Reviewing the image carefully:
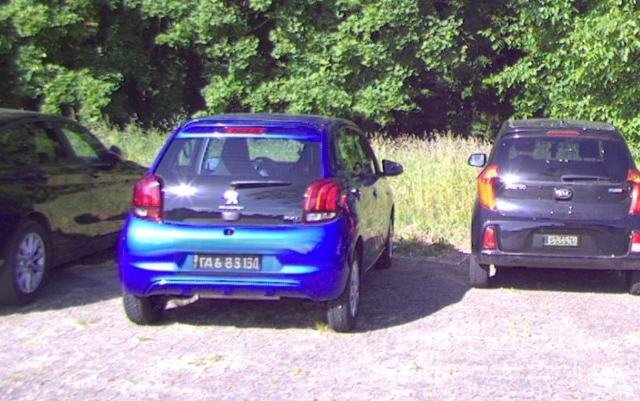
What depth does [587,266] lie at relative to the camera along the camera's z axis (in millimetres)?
7802

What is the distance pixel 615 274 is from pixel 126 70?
19535 millimetres

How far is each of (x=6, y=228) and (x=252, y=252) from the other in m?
2.02

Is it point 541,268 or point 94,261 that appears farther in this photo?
point 94,261

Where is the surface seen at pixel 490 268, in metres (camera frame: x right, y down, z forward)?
(1.61, 0.62, 7.64)

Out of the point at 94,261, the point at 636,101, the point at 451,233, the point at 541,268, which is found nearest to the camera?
the point at 541,268

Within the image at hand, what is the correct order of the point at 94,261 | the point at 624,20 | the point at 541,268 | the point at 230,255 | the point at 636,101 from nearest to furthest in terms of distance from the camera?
the point at 230,255, the point at 541,268, the point at 94,261, the point at 624,20, the point at 636,101

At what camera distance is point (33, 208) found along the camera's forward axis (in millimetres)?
7089

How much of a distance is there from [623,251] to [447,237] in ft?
9.27

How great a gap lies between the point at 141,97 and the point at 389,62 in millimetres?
9719

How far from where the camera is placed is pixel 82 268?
7842 millimetres

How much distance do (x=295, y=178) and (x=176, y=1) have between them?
16.1m

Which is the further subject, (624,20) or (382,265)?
(624,20)

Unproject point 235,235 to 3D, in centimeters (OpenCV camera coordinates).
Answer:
(-53, 22, 567)

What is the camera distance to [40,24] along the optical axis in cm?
1995

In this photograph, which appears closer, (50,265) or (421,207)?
(50,265)

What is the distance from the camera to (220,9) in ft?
62.5

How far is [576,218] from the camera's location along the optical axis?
6653mm

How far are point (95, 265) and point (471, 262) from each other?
339 centimetres

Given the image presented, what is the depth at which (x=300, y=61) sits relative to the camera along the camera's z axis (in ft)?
64.8

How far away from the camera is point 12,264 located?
6.60m

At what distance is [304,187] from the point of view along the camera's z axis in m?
5.80

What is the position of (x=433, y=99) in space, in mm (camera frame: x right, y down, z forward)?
(3597, -3065, 25693)
